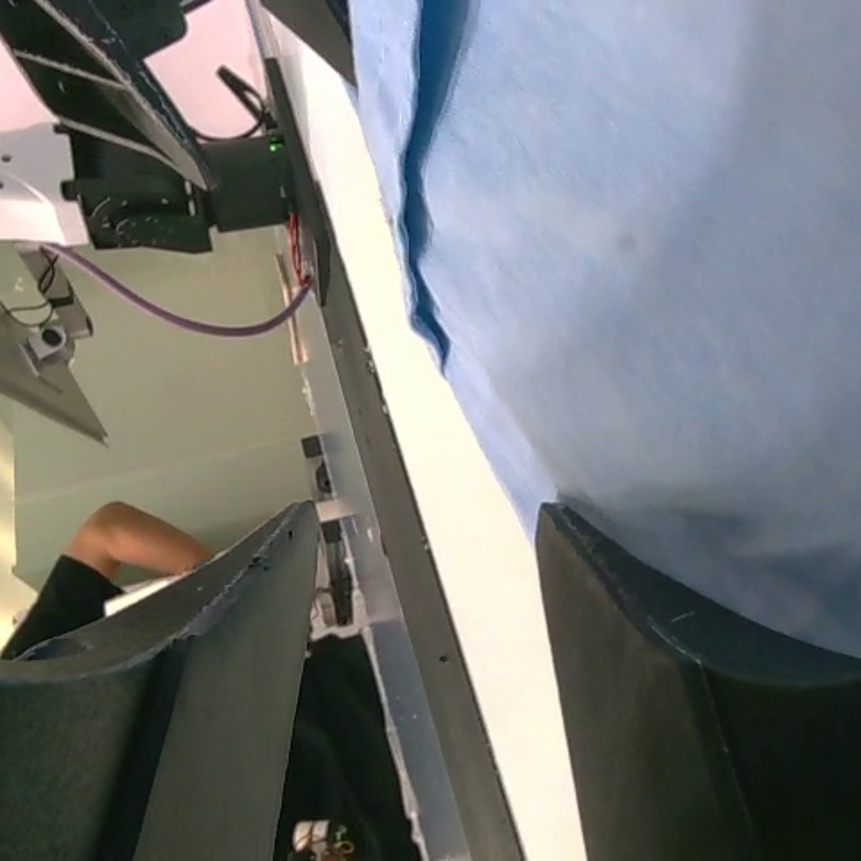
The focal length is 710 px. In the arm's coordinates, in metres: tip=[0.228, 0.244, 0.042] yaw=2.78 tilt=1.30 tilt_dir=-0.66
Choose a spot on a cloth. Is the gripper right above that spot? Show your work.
Cloth: pixel (698, 246)
Going straight down, the gripper lands at: (524, 481)
Offset right in the image ≈ 0.045 m
Offset up in the image ≈ 0.070 m
Image right, in the arm's axes = (cos(yaw), sin(yaw)) = (cos(2.78), sin(2.78)) = (-0.935, 0.354)
Image up, in the arm's axes = (-sin(yaw), cos(yaw)) = (-0.354, -0.935)
Move = offset right × image right + offset up × image up = 0.045 × (-0.935, 0.354) + 0.070 × (-0.354, -0.935) = (-0.067, -0.050) m
Target = tip + move = (0.228, 0.244) + (-0.067, -0.050) = (0.161, 0.194) m
Length of the move = √((-0.067)² + (-0.050)²) = 0.084 m
Lined up (within 0.02 m)? 0.084 ≥ 0.02, so no
